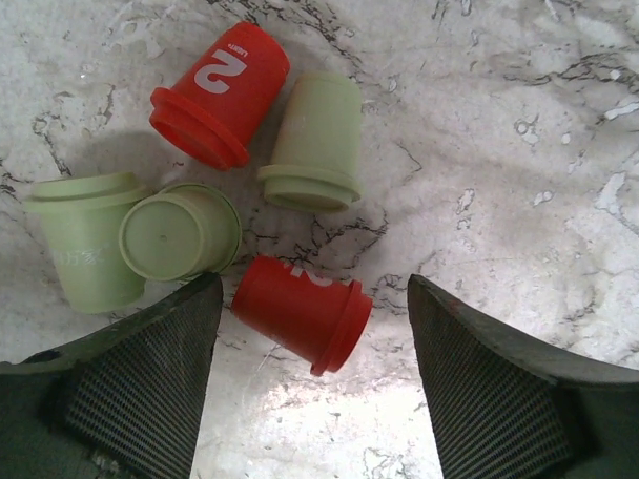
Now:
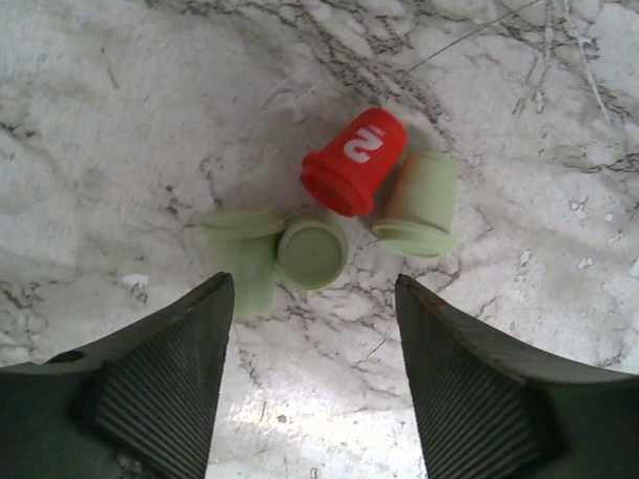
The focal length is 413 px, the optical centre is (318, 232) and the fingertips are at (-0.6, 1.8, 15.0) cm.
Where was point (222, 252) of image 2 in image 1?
[53, 235]
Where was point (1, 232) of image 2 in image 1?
out of view
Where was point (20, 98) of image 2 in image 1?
out of view
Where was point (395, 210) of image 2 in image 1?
[278, 154]
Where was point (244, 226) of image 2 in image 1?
[82, 196]
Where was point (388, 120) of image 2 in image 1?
[255, 36]
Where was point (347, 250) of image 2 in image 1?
[220, 220]
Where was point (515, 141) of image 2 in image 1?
[439, 53]
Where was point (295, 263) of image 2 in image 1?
[141, 249]
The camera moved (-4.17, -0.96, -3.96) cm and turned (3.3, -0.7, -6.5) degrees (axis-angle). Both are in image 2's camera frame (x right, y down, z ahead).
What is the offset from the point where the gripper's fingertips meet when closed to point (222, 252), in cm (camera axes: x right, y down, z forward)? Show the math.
Match in image 1: (53, 235)
Lens distortion: small
Without the rotation = (53, 235) rotated by (-3.3, 0.7, 6.5) degrees = (60, 229)
Disparity in x = 60 - 222 = -162 px
Pixels from centre = 60 - 318 = -258 px
Depth = (focal length · move right - pixels from centre · move ahead) / disparity = (413 · (-4.17) - (-258) · (-3.96)) / (-162) = (-1722.21 - 1021.68) / (-162) = -2743.89 / (-162) = 16.9 cm
Right of the camera = (x - centre x) · depth / focal length = (222 - 318) · 16.9 / 413 = -3.9 cm
Down from the camera = (y - centre y) · depth / focal length = (252 - 232) · 16.9 / 413 = 0.8 cm
From the fingertips = (right, down, depth) - fingertips = (-3.9, 0.8, 16.9) - (-0.6, 1.8, 15.0) = (-3.3, -1.0, 1.9) cm
Between the fingers? no
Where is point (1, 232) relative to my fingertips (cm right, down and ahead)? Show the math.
Match in image 1: out of view, so can't triangulate
Estimated depth ≈ 18.2 cm
Right of the camera ≈ -14.2 cm
Down from the camera ≈ 0.0 cm
From the fingertips = (right, down, depth) - fingertips = (-14.2, 0.0, 18.2) - (-0.6, 1.8, 15.0) = (-13.6, -1.8, 3.2) cm
Between the fingers? no
